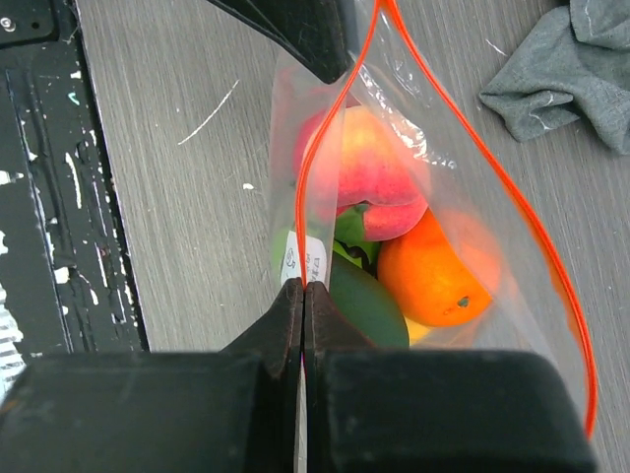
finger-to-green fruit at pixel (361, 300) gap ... 3 inches
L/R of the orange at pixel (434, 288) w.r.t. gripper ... Right
